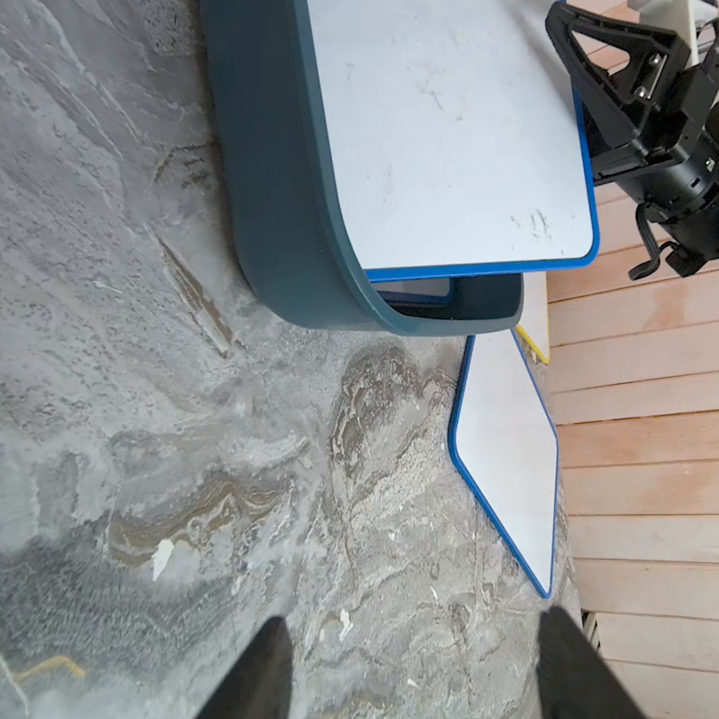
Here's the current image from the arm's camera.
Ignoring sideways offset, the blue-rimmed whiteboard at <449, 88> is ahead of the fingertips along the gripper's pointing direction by two hundred five millimetres.
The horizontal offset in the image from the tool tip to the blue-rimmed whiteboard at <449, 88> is sixteen millimetres to the right.
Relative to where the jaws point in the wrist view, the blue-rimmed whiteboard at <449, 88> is eighty-five millimetres up.
